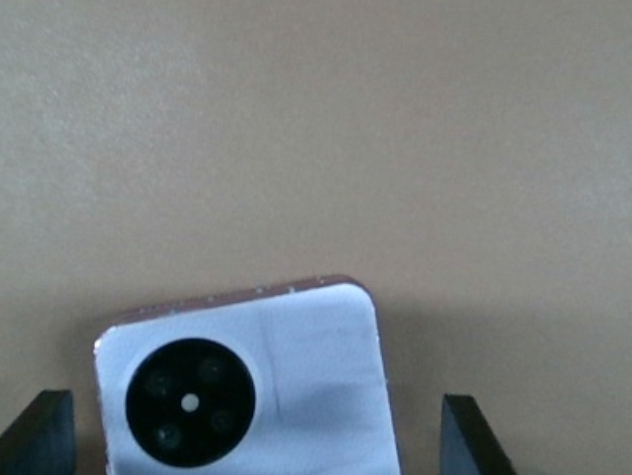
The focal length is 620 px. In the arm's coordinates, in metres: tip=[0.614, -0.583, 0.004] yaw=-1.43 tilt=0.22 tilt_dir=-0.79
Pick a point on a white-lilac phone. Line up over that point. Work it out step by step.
White-lilac phone: pixel (249, 426)
Where the gripper would land: (259, 407)
Error right in the picture ~ -0.005 m
Error up in the picture ~ 0.004 m
Picture right, in the arm's axes = (cos(yaw), sin(yaw)) = (cos(-1.43), sin(-1.43)) = (0.140, -0.990)
Picture up, in the arm's axes = (-sin(yaw), cos(yaw)) = (0.990, 0.140)
Move = error right * picture right + error up * picture up = -0.005 * (0.140, -0.990) + 0.004 * (0.990, 0.140) = (0.003, 0.006) m
New position = tip + move = (0.614, -0.583) + (0.003, 0.006) = (0.617, -0.577) m
Length of the move = sqrt(0.003**2 + 0.006**2) = 0.007 m
Already lined up (within 0.02 m)? 0.007 < 0.02, so yes
